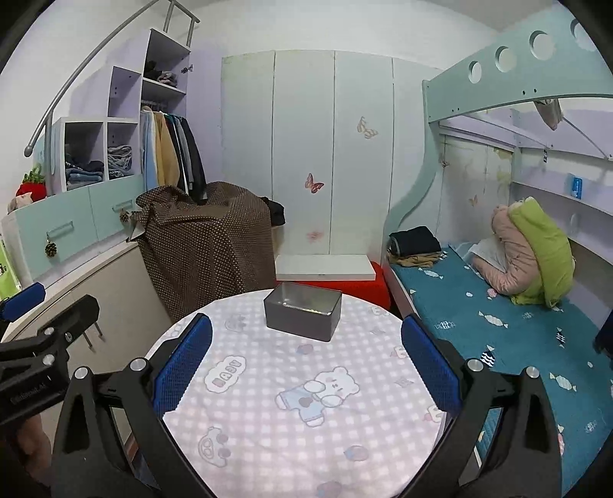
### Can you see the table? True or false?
true

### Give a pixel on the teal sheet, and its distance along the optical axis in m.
(498, 307), 0.886 metres

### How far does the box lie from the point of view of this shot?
0.441 metres

